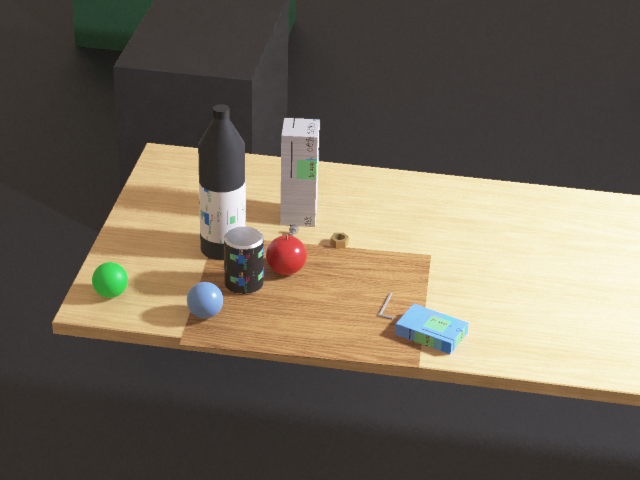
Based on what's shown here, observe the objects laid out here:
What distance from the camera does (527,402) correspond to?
398.1 cm

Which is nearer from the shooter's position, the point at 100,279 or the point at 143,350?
the point at 100,279

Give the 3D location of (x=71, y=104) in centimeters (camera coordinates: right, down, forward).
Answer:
(-88.2, -48.1, 528.6)

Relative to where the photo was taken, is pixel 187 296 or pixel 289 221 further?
pixel 289 221

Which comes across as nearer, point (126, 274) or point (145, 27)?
point (126, 274)

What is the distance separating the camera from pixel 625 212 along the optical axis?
3069mm

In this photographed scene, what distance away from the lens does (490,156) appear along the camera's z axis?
199.10 inches

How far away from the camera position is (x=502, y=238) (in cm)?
297.6

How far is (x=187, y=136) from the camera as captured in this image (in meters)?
4.304

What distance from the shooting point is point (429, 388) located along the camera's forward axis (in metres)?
4.019

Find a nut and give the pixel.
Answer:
[339,240]

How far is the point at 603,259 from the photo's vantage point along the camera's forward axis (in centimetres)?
292.3

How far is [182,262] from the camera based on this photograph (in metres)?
2.878

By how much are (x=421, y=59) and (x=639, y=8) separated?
1.049m

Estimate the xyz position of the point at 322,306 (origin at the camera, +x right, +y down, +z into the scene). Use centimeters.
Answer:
(0.5, 12.4, 276.8)

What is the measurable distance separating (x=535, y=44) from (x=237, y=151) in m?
3.227

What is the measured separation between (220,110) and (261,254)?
10.88 inches

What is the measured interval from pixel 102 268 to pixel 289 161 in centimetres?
43.2
